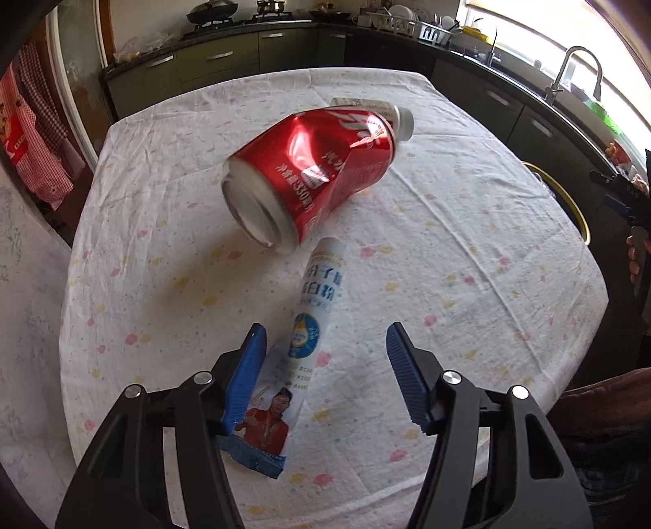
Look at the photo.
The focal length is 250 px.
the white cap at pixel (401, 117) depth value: 8.1 inches
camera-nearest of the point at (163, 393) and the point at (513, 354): The point at (163, 393)
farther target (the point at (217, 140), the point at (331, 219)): The point at (217, 140)
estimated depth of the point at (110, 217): 6.6 inches
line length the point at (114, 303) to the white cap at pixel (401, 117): 11.5 inches
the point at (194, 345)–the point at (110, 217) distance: 6.4 inches
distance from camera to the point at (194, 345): 4.9 inches
